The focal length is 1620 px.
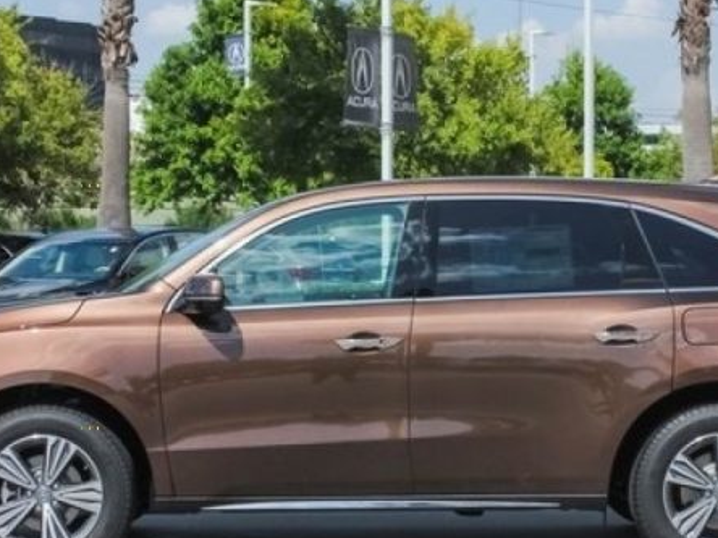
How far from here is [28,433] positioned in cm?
760

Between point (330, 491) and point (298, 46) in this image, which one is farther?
point (298, 46)

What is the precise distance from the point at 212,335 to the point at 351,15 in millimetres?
25986

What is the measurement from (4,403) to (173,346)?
0.89 metres

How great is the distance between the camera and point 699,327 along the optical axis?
7536 millimetres

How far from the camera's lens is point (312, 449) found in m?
7.50

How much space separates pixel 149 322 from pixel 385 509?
1410 mm

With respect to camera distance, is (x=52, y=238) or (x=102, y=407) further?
(x=52, y=238)

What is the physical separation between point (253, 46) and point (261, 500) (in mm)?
43714

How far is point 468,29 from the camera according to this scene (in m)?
44.1

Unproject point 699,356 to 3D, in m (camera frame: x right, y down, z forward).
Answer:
(1.59, 0.41, 7.49)

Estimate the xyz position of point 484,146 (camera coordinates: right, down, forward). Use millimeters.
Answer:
(3164, -3097, 40902)

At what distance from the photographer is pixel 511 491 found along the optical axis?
757cm

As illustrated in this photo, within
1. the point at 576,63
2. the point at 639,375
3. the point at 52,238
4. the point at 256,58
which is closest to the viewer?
the point at 639,375

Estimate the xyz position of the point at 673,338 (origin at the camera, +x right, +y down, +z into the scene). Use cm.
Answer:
(147, 32, 752)

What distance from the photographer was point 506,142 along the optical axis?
42.0 m

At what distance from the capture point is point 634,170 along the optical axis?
2511 inches

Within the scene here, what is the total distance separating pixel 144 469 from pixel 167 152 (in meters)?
49.6

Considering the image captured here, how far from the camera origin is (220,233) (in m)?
7.83

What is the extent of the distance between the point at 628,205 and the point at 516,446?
1.30 metres

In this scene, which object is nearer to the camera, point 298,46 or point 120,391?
point 120,391

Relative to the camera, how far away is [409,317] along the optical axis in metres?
7.53

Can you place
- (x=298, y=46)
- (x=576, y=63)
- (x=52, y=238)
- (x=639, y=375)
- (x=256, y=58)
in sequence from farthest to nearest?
1. (x=576, y=63)
2. (x=256, y=58)
3. (x=298, y=46)
4. (x=52, y=238)
5. (x=639, y=375)
